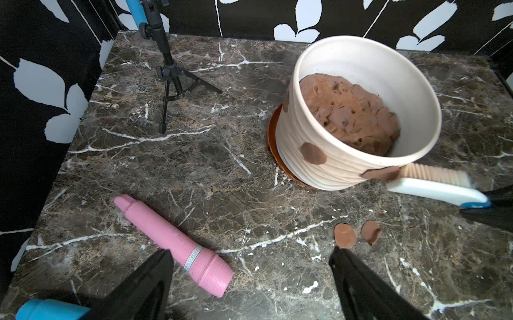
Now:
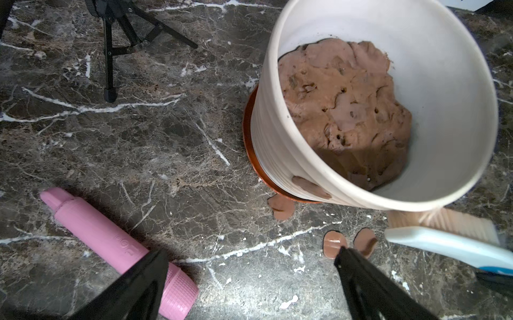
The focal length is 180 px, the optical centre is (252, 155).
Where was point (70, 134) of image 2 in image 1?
[133, 157]
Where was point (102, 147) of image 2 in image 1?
[156, 165]
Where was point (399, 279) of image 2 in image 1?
[409, 265]
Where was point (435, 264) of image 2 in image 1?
[440, 251]
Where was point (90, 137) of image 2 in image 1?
[147, 159]
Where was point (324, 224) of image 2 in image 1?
[332, 218]
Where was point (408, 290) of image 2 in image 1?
[419, 276]
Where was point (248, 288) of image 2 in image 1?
[274, 274]
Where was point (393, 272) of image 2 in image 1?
[402, 259]
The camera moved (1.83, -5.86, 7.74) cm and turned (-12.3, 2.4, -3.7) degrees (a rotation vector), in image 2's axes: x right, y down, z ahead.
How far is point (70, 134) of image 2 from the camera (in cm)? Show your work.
Same point in image 1: (133, 157)
Lens distortion: small
With the camera's turn undone = (133, 157) rotated by (12.3, -2.4, 3.7) degrees = (120, 109)
Disparity in x = 120 - 70 = 50 px
Pixels from centre = 120 - 252 = -132 px
Depth = (focal length * move right - pixels from centre * move ahead) / disparity = (180 * 1.83 - (-132) * 7.74) / 50 = (329.4 - (-1021.68)) / 50 = 1351.08 / 50 = 27.0 cm
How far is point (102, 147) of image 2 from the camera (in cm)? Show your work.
Same point in image 1: (156, 165)
Lens distortion: small
With the camera's turn undone = (156, 165) rotated by (12.3, -2.4, 3.7) degrees = (145, 119)
Disparity in x = 145 - 102 = 43 px
Pixels from centre = 145 - 252 = -107 px
Depth = (focal length * move right - pixels from centre * move ahead) / disparity = (180 * 1.83 - (-107) * 7.74) / 43 = (329.4 - (-828.18)) / 43 = 1157.58 / 43 = 26.9 cm
